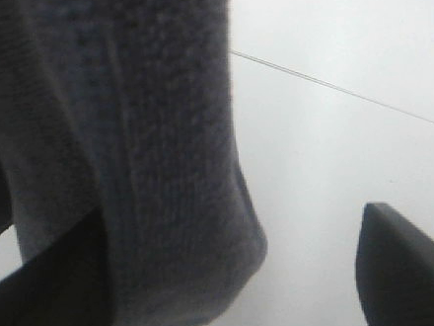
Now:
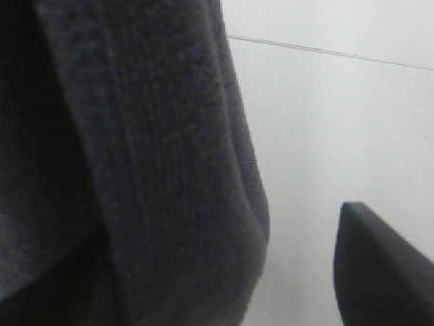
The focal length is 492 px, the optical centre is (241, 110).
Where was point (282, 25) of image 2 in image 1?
[276, 45]
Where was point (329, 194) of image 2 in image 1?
[293, 224]
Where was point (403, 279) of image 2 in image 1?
on the gripper
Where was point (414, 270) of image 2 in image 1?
on the gripper
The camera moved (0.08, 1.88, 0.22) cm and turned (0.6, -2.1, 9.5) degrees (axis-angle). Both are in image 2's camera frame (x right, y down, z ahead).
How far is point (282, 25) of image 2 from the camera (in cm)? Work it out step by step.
Match in image 1: (276, 45)
Lens distortion: small
With the camera's turn undone = (276, 45) rotated by (-0.6, 2.1, -9.5) degrees = (283, 44)
Shift in y = 44 - 25 = 19 px
Pixels from centre = 44 - 110 = -66 px
Depth = (focal length * move down - pixels from centre * move ahead) / shift = (492 * 1.88 - (-66) * 0.22) / 19 = (924.96 - (-14.52)) / 19 = 939.48 / 19 = 49.4 cm
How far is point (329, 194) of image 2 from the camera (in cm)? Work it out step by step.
Match in image 1: (293, 224)
Lens distortion: small
With the camera's turn undone = (293, 224) rotated by (-0.6, 2.1, -9.5) degrees = (330, 218)
Shift in y = 218 - 194 = 24 px
Pixels from centre = 218 - 110 = 108 px
Depth = (focal length * move down - pixels from centre * move ahead) / shift = (492 * 1.88 - 108 * 0.22) / 24 = (924.96 - 23.76) / 24 = 901.2 / 24 = 37.6 cm
